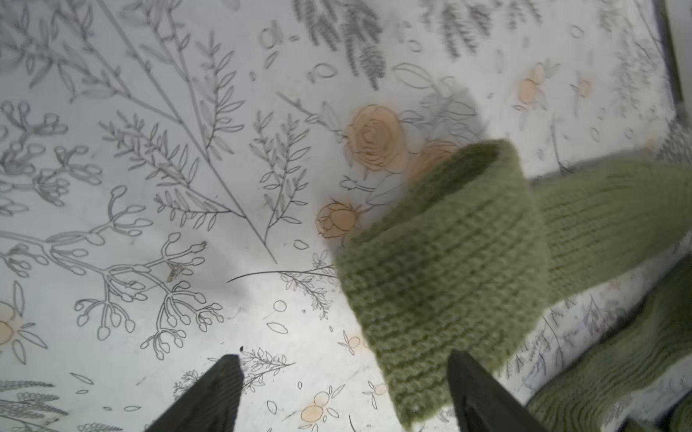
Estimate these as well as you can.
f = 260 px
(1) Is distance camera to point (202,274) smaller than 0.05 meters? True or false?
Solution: false
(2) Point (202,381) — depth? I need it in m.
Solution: 0.074 meters
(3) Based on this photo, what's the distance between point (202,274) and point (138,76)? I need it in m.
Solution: 0.073 meters
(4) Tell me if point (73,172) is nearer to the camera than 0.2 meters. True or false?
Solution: true
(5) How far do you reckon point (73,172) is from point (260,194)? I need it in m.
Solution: 0.063 meters
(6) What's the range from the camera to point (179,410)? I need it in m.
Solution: 0.064 meters
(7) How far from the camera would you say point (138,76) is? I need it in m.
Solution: 0.089 meters
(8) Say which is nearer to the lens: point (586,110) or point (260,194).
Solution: point (260,194)
